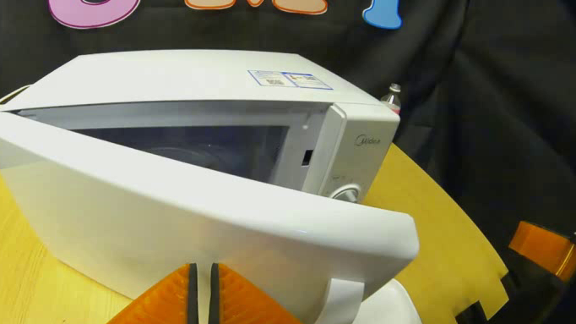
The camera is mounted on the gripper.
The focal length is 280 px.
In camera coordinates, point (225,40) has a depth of 0.575 meters.
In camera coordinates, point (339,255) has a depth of 0.122 meters.
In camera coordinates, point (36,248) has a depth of 0.244 meters.
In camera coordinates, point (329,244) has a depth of 0.118 meters.
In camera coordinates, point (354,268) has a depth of 0.127 meters.
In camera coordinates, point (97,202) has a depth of 0.127 meters.
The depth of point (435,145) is 0.900 meters.
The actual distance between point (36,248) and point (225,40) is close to 0.625 meters.
